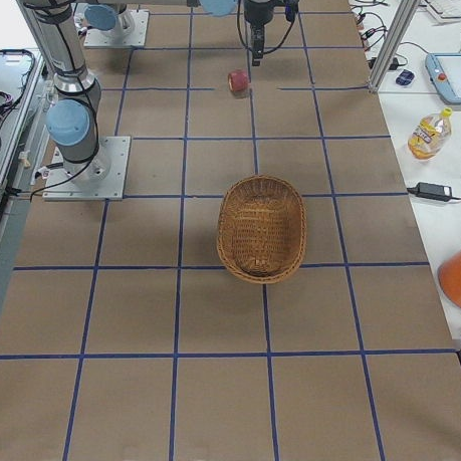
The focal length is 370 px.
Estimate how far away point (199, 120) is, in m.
1.344
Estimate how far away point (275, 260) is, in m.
1.054
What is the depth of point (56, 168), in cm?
121.5
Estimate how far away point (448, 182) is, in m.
1.295
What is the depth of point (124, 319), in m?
0.993
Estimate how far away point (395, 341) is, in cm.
95.4
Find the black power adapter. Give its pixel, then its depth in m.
(442, 193), 1.255 m
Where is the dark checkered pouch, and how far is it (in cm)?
(405, 77), 152.2 cm
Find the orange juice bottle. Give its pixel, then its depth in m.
(431, 132), 1.244 m
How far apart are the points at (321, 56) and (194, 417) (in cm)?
137.4
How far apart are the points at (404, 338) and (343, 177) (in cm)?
51.9
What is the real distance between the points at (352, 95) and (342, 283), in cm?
75.0
